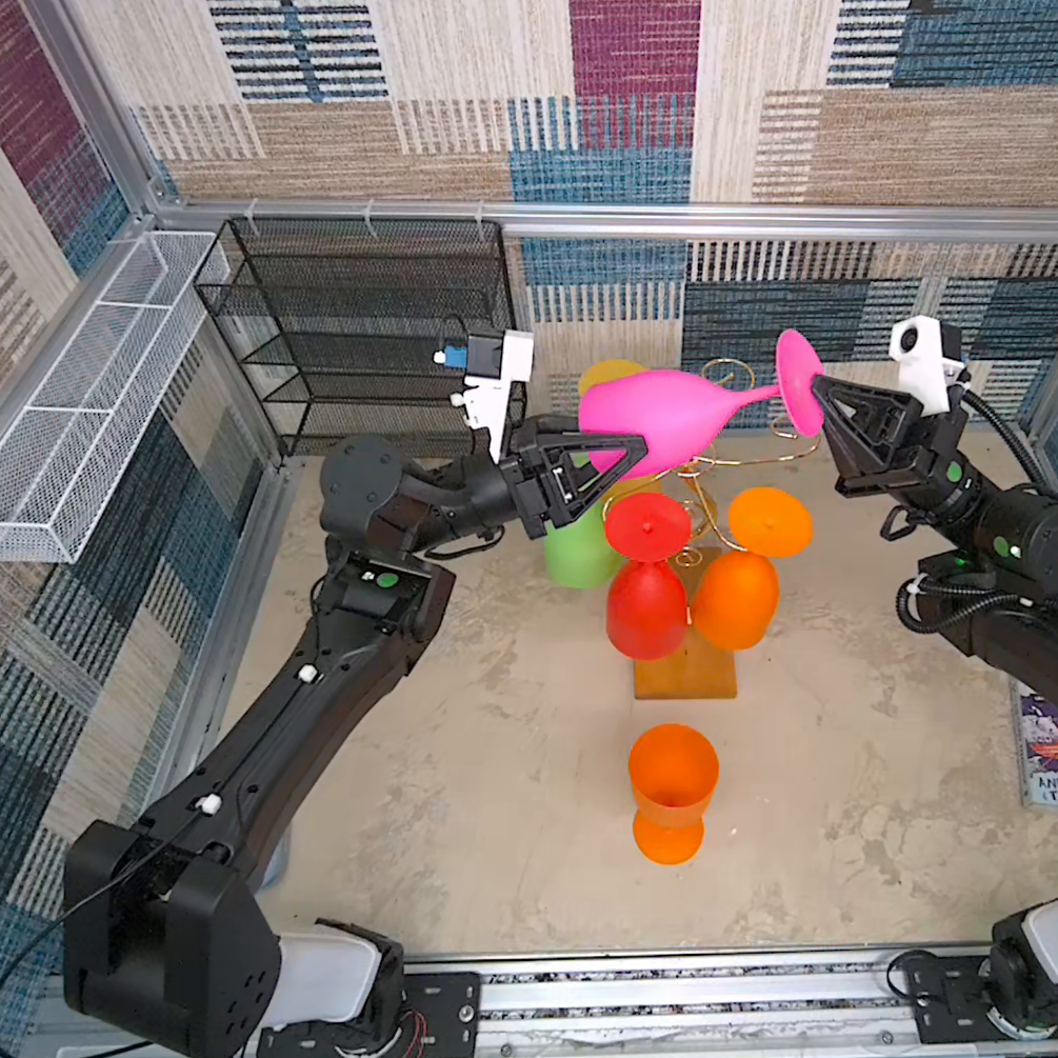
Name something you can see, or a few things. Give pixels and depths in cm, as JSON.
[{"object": "dark orange plastic wine glass", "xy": [674, 772], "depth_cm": 79.6}]
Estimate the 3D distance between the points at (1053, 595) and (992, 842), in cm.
42.7
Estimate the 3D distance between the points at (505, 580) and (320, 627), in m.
0.53
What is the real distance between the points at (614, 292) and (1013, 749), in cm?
75.3
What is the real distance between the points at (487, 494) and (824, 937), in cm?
56.9
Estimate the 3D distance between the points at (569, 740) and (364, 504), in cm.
50.1
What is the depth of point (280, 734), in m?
0.48
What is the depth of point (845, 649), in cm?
100.7
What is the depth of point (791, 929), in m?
0.80
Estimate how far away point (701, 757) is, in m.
0.75
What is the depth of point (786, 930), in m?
0.80
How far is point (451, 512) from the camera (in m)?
0.58
